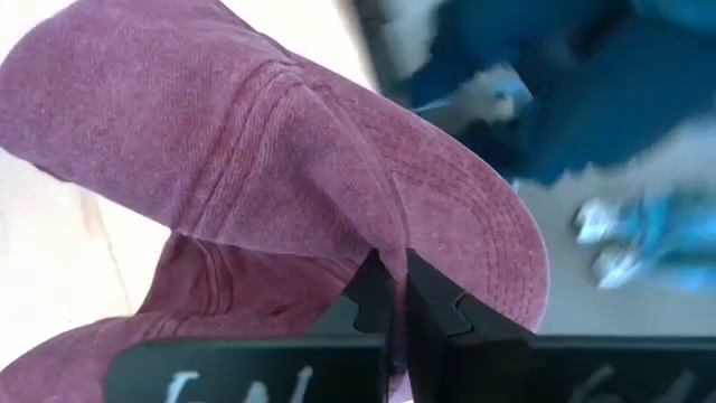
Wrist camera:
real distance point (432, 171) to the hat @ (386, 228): 2.8 centimeters
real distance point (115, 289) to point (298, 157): 18.8 centimeters
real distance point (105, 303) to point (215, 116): 18.3 centimeters
